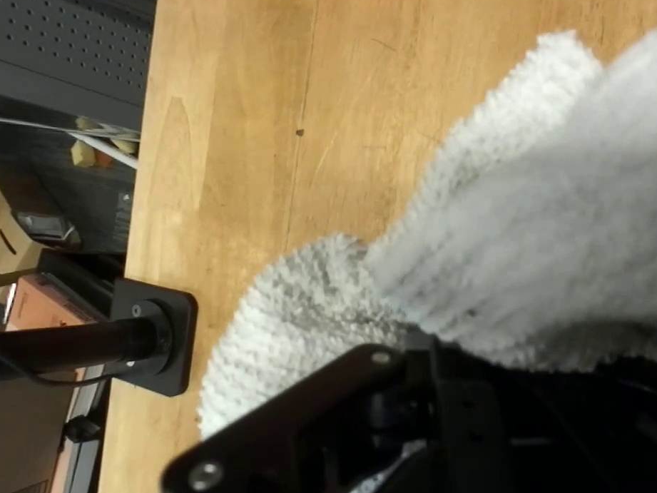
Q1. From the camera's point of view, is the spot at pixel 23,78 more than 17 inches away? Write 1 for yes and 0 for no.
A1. 1

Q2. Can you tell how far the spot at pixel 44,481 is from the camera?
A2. 40.0 inches

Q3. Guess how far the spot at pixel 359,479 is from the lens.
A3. 4.3 inches

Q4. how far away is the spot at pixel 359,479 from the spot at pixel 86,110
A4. 43.3 inches

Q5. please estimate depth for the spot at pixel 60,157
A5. 80.5 inches

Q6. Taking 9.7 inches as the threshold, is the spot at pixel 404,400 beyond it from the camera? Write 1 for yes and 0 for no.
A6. 0

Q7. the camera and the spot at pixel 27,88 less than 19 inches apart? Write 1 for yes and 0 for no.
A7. 0

